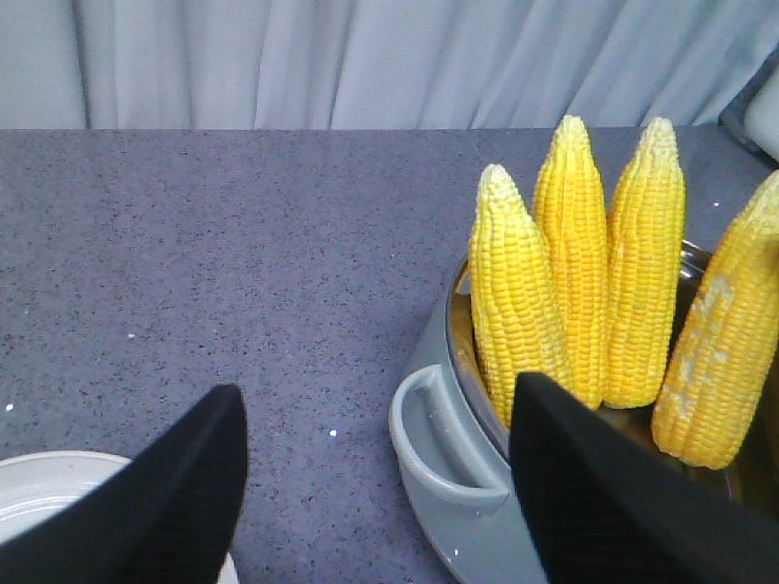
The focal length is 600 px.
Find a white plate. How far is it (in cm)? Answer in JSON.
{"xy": [41, 483], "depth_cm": 32.8}
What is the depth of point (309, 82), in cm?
62.2
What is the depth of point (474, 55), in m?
0.673
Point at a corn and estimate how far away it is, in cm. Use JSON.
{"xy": [648, 206], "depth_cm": 36.2}
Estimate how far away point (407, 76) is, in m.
0.647
